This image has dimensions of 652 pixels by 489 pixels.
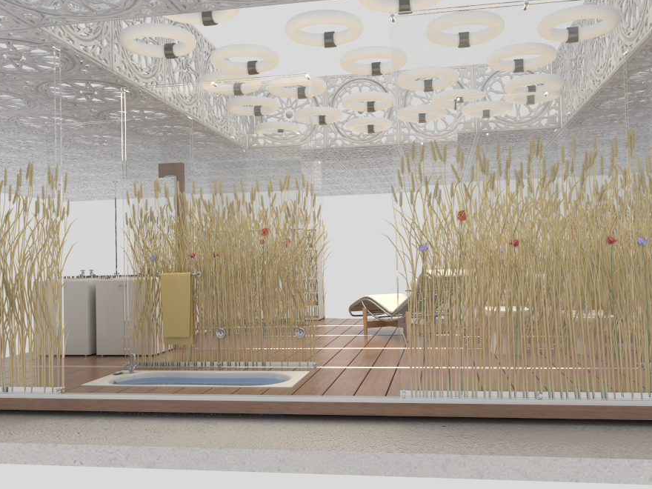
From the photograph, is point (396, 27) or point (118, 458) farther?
point (396, 27)

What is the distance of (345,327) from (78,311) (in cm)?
380

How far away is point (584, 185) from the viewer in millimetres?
4224

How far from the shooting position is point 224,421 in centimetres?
456

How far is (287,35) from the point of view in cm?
600

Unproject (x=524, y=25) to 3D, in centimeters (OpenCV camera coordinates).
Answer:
(130, -144, 431)

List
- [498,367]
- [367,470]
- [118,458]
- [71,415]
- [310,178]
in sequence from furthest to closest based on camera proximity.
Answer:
1. [310,178]
2. [71,415]
3. [498,367]
4. [118,458]
5. [367,470]

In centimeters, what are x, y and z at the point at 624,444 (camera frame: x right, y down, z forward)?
(172, 115, 379)

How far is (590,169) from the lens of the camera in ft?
13.8

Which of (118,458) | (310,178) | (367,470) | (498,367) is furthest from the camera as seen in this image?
(310,178)

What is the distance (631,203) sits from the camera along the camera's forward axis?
417 cm

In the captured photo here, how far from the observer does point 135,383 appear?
5.46m

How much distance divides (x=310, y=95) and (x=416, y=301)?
2.36 metres

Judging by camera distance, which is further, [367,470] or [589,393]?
[589,393]

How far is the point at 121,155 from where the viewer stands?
7472 mm

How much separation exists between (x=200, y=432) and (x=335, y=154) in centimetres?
769

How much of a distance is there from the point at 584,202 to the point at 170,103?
3.74 meters

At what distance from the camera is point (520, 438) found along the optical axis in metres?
3.95

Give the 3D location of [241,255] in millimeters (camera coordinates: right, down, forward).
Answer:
(-756, 103, 5900)

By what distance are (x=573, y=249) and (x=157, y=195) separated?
3.67m

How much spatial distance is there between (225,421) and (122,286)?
278cm

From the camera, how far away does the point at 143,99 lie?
610 cm
